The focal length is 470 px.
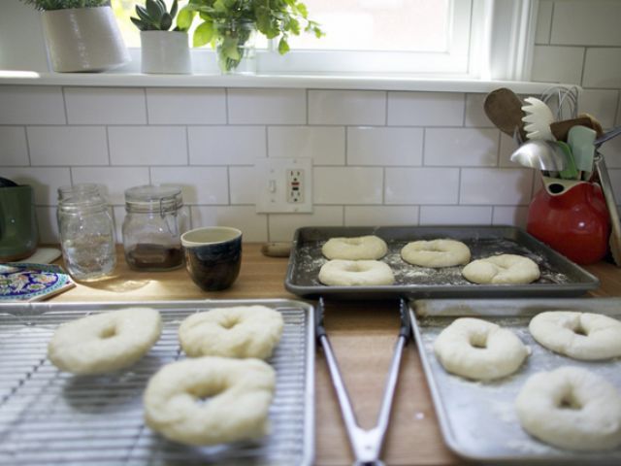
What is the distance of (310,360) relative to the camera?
2.02 feet

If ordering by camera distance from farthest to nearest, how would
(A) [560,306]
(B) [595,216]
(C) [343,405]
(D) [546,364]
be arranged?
(B) [595,216], (A) [560,306], (D) [546,364], (C) [343,405]

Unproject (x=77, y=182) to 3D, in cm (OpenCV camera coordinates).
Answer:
(-53, -12, 108)

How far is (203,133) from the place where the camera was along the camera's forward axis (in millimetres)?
1062

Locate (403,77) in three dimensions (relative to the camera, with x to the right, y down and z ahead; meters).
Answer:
(0.22, -0.38, 1.15)

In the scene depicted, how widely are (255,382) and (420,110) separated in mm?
758

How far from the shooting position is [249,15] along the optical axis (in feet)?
3.22

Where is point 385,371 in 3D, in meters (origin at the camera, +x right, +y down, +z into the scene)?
(0.10, 0.18, 0.63)

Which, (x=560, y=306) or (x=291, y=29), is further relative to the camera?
(x=291, y=29)

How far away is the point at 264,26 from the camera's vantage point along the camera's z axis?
3.19 feet

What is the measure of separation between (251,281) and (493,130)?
639mm

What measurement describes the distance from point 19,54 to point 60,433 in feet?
3.04

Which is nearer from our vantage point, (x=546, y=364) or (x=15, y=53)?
(x=546, y=364)

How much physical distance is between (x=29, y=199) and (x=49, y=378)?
1.80 feet

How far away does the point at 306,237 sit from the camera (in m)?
1.10

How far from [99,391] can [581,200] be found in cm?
92

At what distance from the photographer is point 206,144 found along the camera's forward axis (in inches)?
42.1

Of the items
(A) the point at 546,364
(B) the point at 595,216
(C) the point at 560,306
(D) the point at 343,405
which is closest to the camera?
(D) the point at 343,405

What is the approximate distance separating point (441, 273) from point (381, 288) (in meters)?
0.19

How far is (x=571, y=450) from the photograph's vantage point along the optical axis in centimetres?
48

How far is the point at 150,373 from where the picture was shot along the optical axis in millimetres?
611

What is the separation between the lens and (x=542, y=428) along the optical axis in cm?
49

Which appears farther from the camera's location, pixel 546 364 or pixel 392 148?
pixel 392 148
